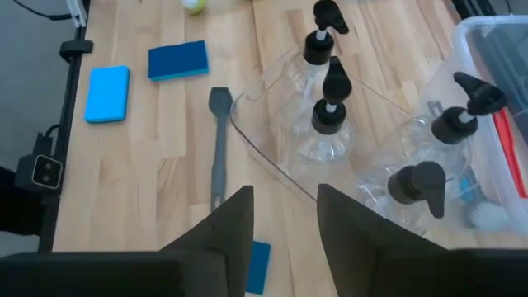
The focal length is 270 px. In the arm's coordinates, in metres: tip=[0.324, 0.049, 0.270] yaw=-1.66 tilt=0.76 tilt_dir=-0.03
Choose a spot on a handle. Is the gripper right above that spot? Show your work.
Handle: at (219, 173)
Going straight down, the gripper lands at: (281, 242)
Gap right in the image: about -0.093 m
Gap up in the image: about 0.099 m
Image right, in the arm's axes = (cos(yaw), sin(yaw)) = (cos(-1.66), sin(-1.66)) = (-0.089, -0.996)
Image up, in the arm's axes = (-sin(yaw), cos(yaw)) = (0.996, -0.089)
Move = gap right * image right + gap up * image up = -0.093 * (-0.089, -0.996) + 0.099 * (0.996, -0.089) = (0.107, 0.084) m
Target = tip + move = (0.324, 0.049) + (0.107, 0.084) = (0.431, 0.133) m
Distance to move = sqrt(0.107^2 + 0.084^2) = 0.136 m
Lined up (within 0.02 m)? 0.136 >= 0.02, so no
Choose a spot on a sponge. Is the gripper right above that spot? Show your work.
Sponge: at (176, 61)
Going straight down, the gripper lands at: (281, 242)
Gap right in the image: about -0.178 m
Gap up in the image: about 0.304 m
Image right, in the arm's axes = (cos(yaw), sin(yaw)) = (cos(-1.66), sin(-1.66)) = (-0.089, -0.996)
Image up, in the arm's axes = (-sin(yaw), cos(yaw)) = (0.996, -0.089)
Move = gap right * image right + gap up * image up = -0.178 * (-0.089, -0.996) + 0.304 * (0.996, -0.089) = (0.319, 0.150) m
Target = tip + move = (0.324, 0.049) + (0.319, 0.150) = (0.643, 0.199) m
Distance to move = sqrt(0.319^2 + 0.150^2) = 0.353 m
Lined up (within 0.02 m)? 0.353 >= 0.02, so no
